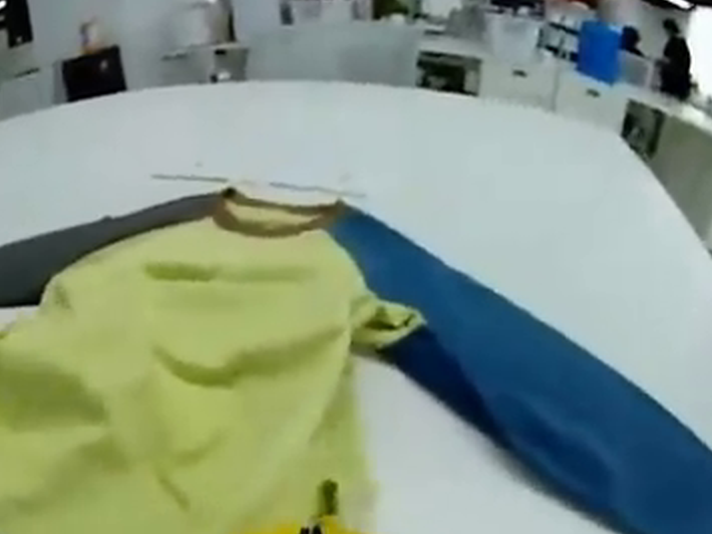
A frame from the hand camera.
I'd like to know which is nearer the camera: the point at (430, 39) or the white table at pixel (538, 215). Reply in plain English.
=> The white table at pixel (538, 215) is closer.
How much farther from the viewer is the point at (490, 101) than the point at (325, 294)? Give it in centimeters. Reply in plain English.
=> 53.4 cm behind.
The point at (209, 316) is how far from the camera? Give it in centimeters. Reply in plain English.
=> Looks like 26.9 cm.
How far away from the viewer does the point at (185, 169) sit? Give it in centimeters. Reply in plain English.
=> Around 50.9 cm.
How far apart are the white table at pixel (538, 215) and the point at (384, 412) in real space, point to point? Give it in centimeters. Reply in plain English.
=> Looks like 30.5 cm.
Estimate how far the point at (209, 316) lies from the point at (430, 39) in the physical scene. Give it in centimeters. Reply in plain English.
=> Approximately 261.0 cm.
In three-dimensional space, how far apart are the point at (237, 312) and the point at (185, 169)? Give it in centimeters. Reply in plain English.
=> Looks like 31.5 cm.
